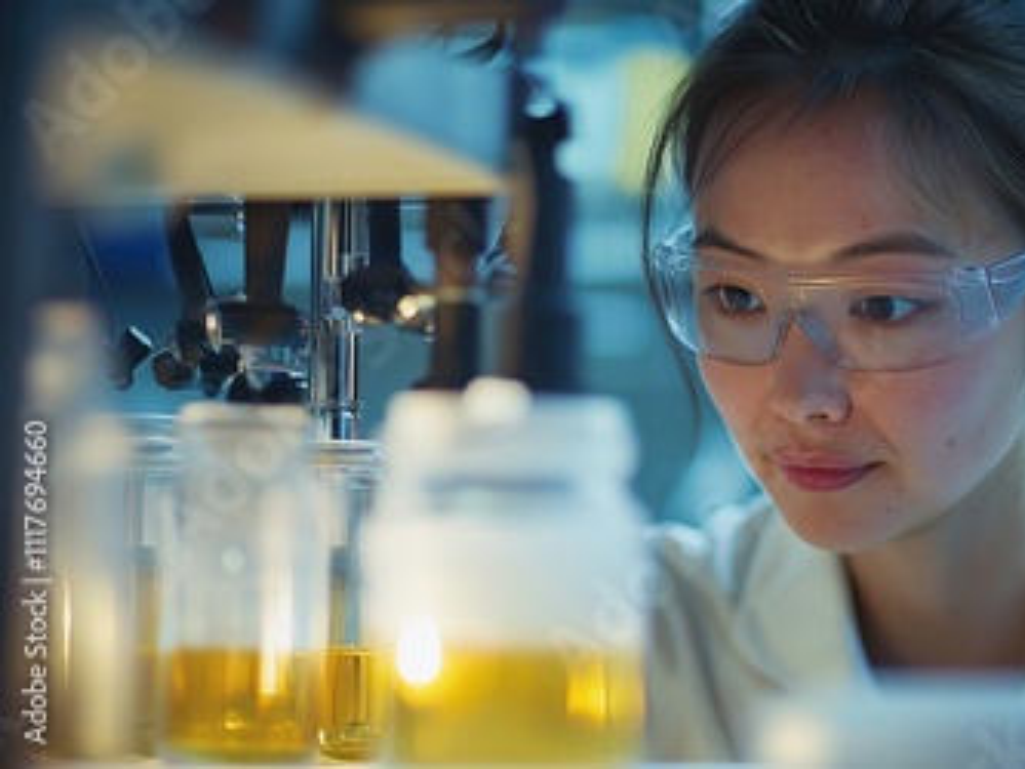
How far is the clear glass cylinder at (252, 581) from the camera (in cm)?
88.4
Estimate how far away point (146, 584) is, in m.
0.903
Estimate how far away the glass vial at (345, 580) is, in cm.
91.9
